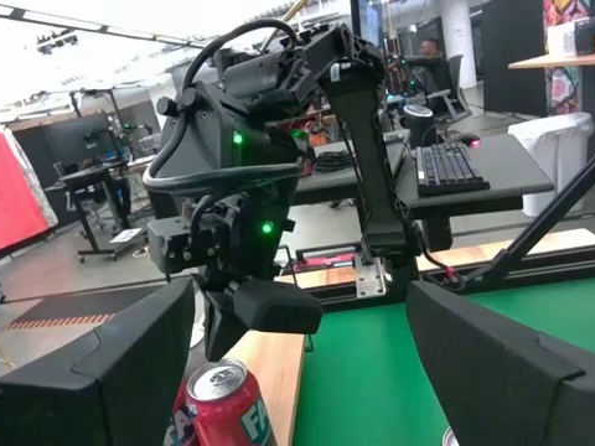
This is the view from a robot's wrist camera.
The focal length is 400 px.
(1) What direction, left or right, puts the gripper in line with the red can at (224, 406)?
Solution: Going by the photo, left.
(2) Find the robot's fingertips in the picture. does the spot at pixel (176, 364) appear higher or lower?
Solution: In the picture, the spot at pixel (176, 364) appears lower than the robot's fingertips.
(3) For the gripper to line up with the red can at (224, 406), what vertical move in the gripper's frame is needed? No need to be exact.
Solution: It's 195 mm down.
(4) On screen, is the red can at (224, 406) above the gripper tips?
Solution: No.
